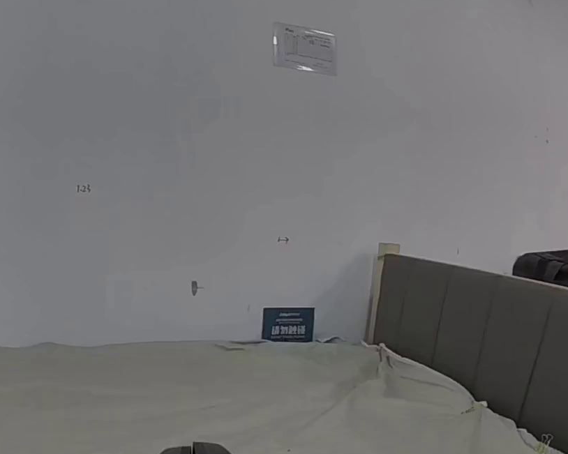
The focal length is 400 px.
Can you tell me whether the spot at <3, 426> or the spot at <86, 316> is closer to the camera? -> spot at <3, 426>
How much distance separates the camera from the spot at <24, 345>? Use m. Just the number. -> 0.964
Looking at this photo, what's the depth of the spot at <459, 35>? Use m. Just the number. -> 1.490
Which one's further back, the spot at <483, 358> or the spot at <263, 304>? -> spot at <263, 304>
Let me check the distance from the spot at <3, 426> to the spot at <263, 304>. Use m. Just the number. -> 0.840
Looking at this photo, what's the depth of the spot at <303, 10>? Use m. Just the number. -> 1.252
Kindly provide the distance between the spot at <303, 10> and the spot at <459, 35>. Use m. Just the number. -> 0.714
